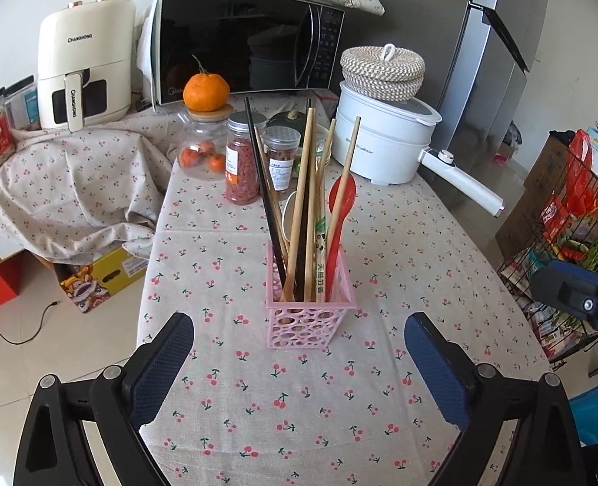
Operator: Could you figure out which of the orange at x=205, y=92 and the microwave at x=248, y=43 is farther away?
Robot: The microwave, it's more distant.
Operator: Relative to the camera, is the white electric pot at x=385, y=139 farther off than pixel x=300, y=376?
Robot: Yes
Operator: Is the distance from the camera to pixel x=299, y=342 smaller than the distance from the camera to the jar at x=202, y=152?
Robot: Yes
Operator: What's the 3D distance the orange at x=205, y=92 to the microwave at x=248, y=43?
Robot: Somewhere around 202 millimeters.
